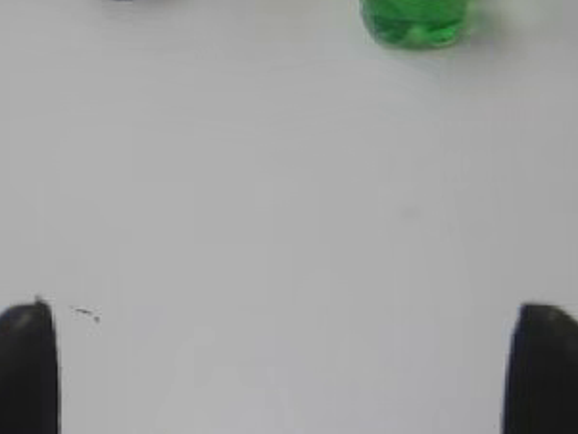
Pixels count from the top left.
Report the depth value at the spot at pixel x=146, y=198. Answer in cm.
42.2 centimetres.

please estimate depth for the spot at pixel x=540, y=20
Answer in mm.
495 millimetres.

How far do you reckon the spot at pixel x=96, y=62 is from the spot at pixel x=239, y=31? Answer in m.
0.076 metres.

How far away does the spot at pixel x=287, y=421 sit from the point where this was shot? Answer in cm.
35.6 centimetres.

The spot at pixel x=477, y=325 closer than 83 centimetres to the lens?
Yes.

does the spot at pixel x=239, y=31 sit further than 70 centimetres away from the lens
No.

